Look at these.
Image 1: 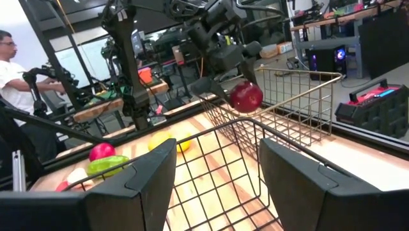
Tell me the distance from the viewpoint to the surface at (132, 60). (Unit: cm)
about 65.8 cm
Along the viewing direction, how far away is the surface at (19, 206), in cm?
about 3.6 cm
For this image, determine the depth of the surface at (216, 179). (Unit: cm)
about 40.1 cm
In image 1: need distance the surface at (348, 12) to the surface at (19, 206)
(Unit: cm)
about 385.3 cm
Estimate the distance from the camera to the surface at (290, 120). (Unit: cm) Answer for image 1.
about 50.5 cm
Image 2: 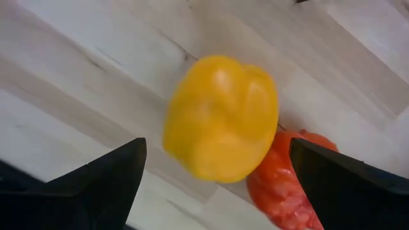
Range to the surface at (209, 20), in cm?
about 16.6 cm
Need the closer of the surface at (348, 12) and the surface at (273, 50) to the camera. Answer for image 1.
the surface at (348, 12)
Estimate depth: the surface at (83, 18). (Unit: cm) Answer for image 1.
about 325.8 cm
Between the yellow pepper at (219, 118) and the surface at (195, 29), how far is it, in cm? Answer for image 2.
about 8.5 cm
